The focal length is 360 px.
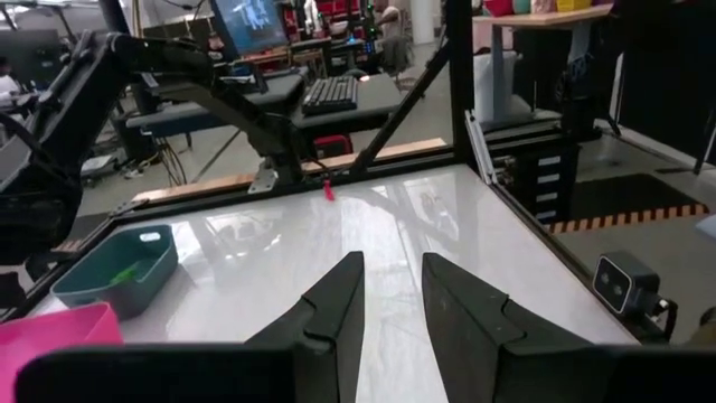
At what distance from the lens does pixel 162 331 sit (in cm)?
43.0

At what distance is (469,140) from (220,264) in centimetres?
50.0

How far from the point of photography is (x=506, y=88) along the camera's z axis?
3279mm

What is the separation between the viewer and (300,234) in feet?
1.911

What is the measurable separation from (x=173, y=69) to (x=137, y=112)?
0.761 meters

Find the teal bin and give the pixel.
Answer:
(112,274)

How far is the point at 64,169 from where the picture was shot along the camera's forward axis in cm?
30.4

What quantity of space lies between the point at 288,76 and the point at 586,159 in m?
2.251

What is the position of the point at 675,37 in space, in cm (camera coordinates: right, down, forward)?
(203.9, -108.7, 233.3)

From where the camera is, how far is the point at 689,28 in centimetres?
222.7

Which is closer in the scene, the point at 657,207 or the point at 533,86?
the point at 657,207

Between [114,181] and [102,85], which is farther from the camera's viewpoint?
[114,181]

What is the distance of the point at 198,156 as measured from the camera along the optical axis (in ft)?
12.510

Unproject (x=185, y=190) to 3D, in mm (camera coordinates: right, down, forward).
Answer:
(-393, -31, 805)

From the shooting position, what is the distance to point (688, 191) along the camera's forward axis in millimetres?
1983

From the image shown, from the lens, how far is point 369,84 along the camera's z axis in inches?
52.16

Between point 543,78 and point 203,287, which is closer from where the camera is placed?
point 203,287

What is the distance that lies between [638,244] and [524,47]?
221.3 cm
